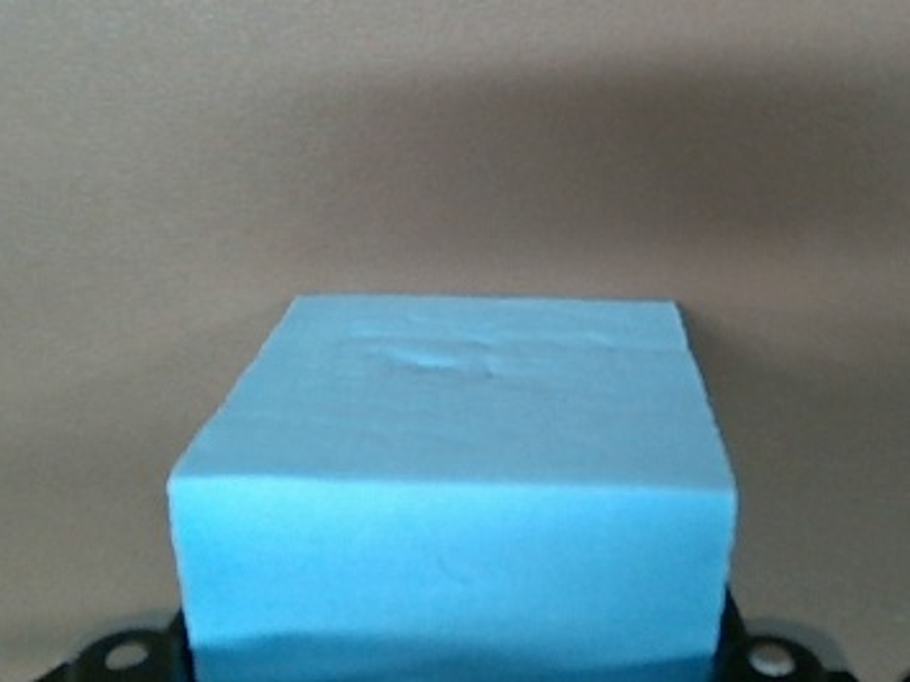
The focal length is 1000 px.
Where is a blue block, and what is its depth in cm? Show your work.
Location: (452, 511)
Opposite edges: (178, 553), (729, 553)
Apparent span = 729 - 178 = 551 px
Physical span ~ 5.9 cm
Depth = focal length * physical span / apparent span = 1000 * 5.9 / 551 = 10.7 cm
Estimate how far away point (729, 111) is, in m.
0.154
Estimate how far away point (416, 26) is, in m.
0.151
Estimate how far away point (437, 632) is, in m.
0.106
